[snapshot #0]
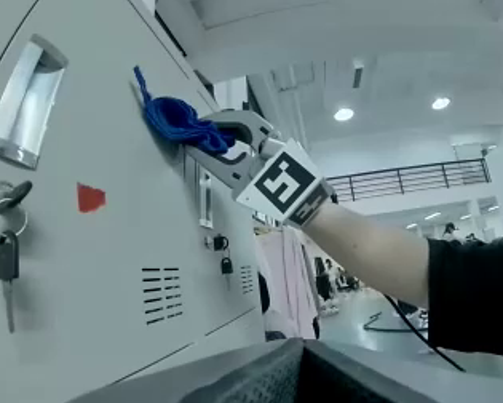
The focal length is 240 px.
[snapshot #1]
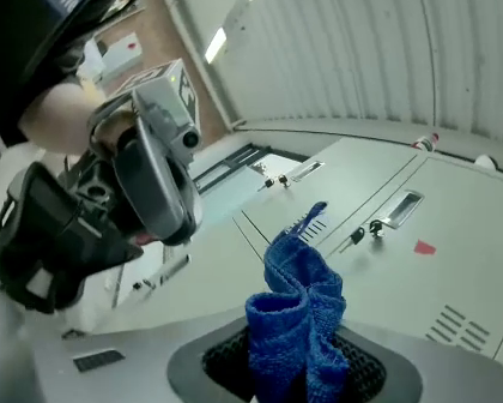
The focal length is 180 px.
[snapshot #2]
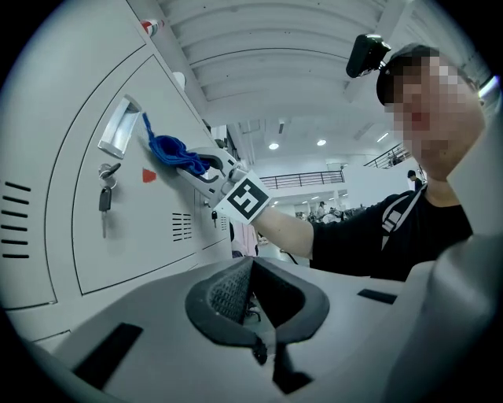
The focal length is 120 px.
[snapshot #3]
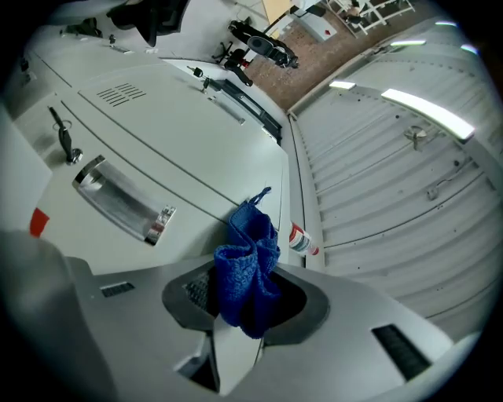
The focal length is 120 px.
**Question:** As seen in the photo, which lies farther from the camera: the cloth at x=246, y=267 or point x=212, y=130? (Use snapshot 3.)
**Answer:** point x=212, y=130

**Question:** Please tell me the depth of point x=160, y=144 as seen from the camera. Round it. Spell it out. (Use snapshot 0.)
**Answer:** thirty-two centimetres

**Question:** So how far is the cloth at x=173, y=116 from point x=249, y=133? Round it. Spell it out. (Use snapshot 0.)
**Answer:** ten centimetres

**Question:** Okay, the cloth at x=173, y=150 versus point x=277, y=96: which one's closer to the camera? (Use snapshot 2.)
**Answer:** the cloth at x=173, y=150

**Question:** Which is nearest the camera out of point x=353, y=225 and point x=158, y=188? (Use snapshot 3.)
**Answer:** point x=158, y=188

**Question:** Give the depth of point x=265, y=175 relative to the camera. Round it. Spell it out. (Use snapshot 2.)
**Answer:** five hundred ninety-one centimetres

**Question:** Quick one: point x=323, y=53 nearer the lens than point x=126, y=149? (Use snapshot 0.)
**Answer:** no

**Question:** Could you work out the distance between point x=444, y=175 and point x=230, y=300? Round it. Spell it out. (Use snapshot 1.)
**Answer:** forty-nine centimetres

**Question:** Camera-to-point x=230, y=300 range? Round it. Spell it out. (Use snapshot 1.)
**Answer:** thirty centimetres

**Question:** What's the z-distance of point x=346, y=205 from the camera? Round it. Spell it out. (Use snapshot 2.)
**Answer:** five hundred nineteen centimetres

